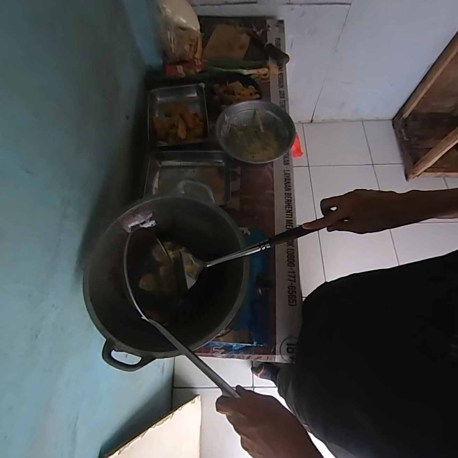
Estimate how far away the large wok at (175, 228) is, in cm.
56.9
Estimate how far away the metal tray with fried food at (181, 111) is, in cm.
92.3
